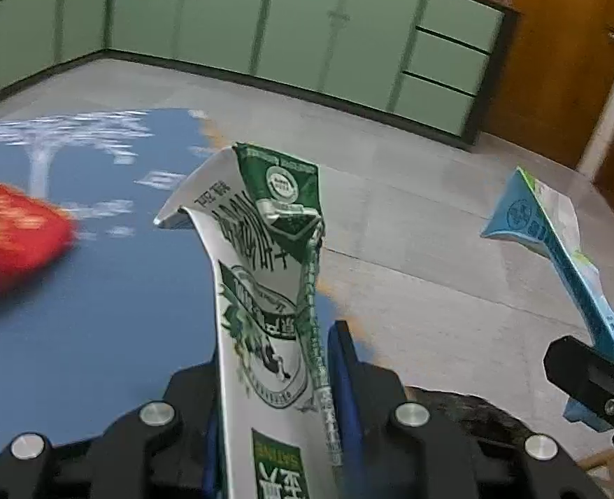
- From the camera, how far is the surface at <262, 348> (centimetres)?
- It's about 9.9 centimetres away.
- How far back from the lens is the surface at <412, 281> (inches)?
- The depth is 45.4 inches.
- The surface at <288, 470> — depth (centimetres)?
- About 7.9 centimetres.
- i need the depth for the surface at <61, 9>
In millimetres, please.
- That's 1652 millimetres.
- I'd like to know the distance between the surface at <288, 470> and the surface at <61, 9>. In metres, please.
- approx 2.350 metres
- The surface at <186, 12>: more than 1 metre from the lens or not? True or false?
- true
